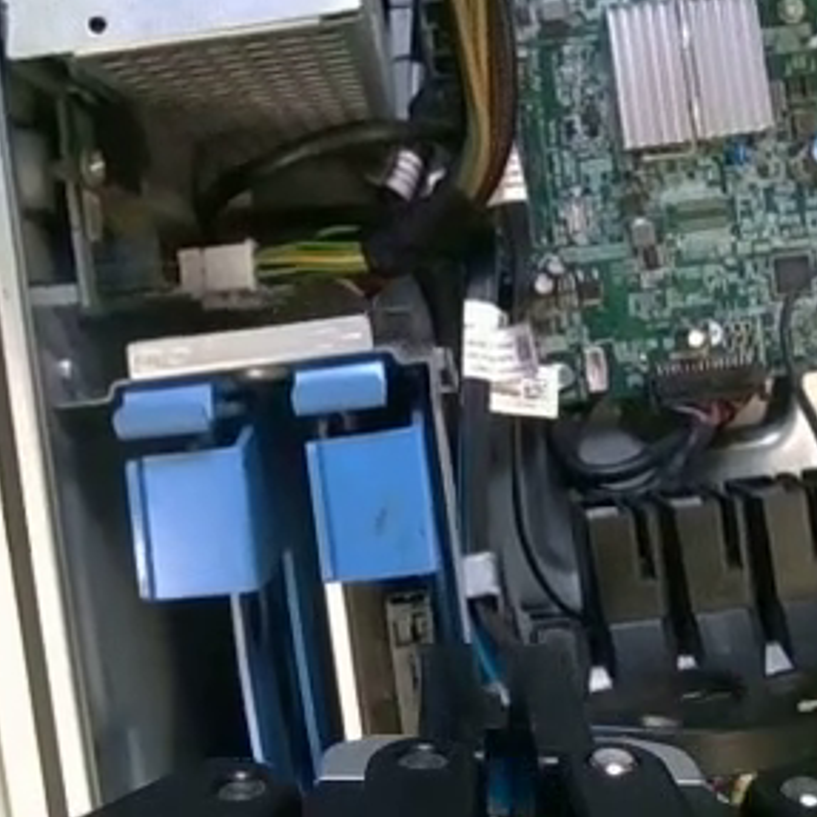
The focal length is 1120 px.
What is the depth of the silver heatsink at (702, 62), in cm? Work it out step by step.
True size ≈ 4.4 cm
Opposite edges: (612, 76), (764, 54)
Size in pixels = √((764 − 612)² + (76 − 54)²) = 154 px
Depth = focal length × true size / size in pixels = 1120 × 4.4 / 154 = 32.0 cm
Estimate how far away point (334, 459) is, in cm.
20.3
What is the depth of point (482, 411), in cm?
27.5
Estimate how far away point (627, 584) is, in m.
0.266
